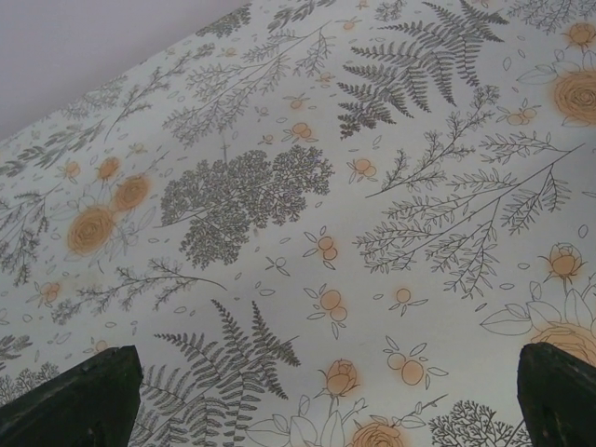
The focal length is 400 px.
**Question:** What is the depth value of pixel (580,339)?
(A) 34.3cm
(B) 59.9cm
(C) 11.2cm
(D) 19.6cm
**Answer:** D

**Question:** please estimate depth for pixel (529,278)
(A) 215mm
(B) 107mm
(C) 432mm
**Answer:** A

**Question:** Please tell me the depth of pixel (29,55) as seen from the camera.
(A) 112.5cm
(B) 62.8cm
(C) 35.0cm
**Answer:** C

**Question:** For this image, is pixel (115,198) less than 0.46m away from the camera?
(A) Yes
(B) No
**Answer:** A

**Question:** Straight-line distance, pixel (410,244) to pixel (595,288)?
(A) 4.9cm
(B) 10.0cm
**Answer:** B

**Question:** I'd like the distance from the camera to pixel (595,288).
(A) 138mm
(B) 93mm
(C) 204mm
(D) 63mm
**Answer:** C

